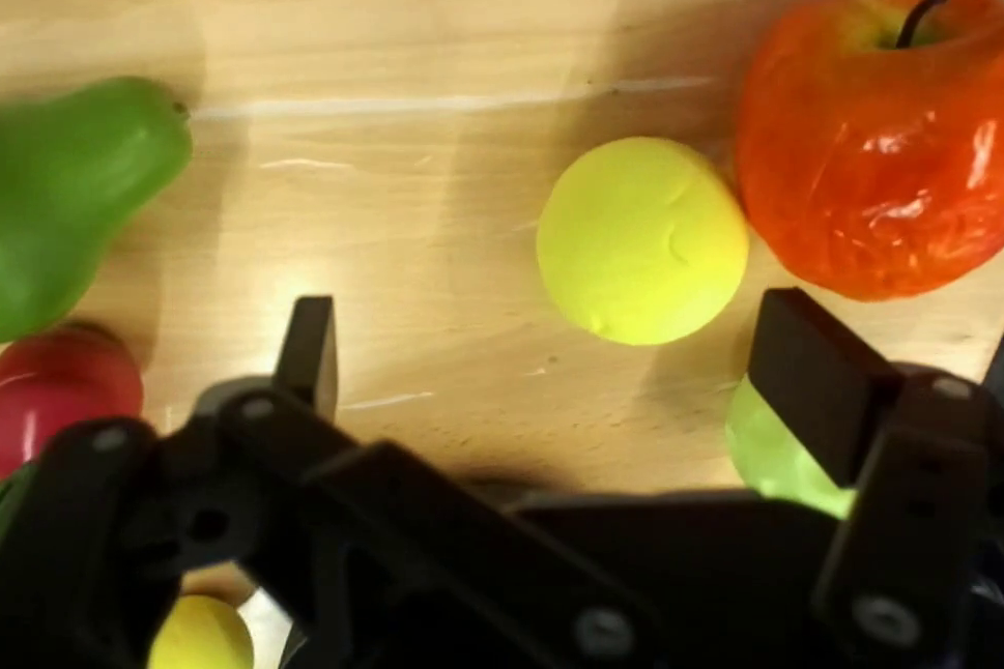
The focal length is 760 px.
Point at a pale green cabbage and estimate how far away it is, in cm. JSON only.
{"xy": [774, 451], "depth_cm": 26.6}
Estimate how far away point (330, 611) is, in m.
0.095
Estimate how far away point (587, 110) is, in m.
0.227
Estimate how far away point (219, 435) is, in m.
0.108
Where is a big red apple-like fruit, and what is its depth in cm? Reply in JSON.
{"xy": [904, 145], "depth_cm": 16.7}
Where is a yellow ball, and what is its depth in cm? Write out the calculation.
Location: (641, 240)
Endpoints: (578, 157), (699, 328)
Apparent size = √((699 − 578)² + (328 − 157)²) = 209 px
True size ≈ 5.9 cm
Depth = focal length × true size / apparent size = 760 × 5.9 / 209 = 21.5 cm
